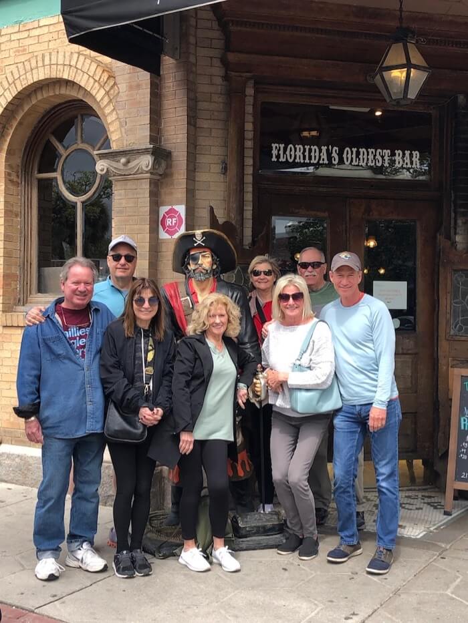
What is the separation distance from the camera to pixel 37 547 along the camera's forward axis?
165 inches

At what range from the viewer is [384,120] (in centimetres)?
622

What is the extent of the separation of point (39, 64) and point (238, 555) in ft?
15.8

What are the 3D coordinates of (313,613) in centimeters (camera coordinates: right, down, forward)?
(44, 165, 362)

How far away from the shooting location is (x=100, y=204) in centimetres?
655

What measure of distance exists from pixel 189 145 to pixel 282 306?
6.79 ft

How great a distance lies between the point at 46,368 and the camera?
4117mm

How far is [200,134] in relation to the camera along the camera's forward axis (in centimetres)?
579

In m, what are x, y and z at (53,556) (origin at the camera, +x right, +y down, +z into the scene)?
(-1.14, 1.55, 4.17)

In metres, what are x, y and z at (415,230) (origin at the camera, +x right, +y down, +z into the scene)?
(1.73, -0.78, 6.28)

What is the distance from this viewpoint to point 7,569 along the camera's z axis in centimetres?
427

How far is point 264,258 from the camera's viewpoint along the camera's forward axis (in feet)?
16.3

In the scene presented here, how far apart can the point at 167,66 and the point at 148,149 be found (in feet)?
2.63

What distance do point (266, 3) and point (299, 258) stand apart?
2174 millimetres

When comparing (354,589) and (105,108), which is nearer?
(354,589)

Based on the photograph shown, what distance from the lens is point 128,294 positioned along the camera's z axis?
4.20 metres

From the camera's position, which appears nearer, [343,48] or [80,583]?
[80,583]

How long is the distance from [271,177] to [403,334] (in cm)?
191

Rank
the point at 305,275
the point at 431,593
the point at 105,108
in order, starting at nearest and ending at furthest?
the point at 431,593, the point at 305,275, the point at 105,108

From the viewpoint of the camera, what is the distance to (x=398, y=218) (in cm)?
623

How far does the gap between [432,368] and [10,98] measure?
16.0ft

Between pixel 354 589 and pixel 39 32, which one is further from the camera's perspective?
pixel 39 32

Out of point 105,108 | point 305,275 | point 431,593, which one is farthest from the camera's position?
point 105,108
